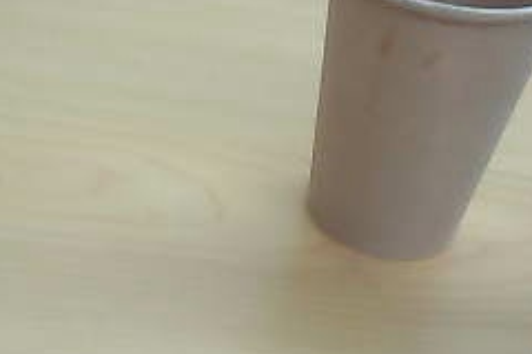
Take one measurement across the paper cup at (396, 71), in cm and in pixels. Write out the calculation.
Actual size ~ 6.2 cm
Opposite edges: (325, 35), (504, 127)
Apparent size = sqrt((504 - 325)**2 + (127 - 35)**2) = 201 px
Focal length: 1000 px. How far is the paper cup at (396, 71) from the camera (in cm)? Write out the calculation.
Depth = focal length * actual size / apparent size = 1000 * 6.2 / 201 = 30.8 cm
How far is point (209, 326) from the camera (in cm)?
29.9
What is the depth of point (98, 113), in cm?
38.5
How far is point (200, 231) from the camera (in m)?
0.335
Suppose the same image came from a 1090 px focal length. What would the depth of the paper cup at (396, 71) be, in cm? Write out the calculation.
Depth = focal length * actual size / apparent size = 1090 * 6.2 / 201 = 33.6 cm
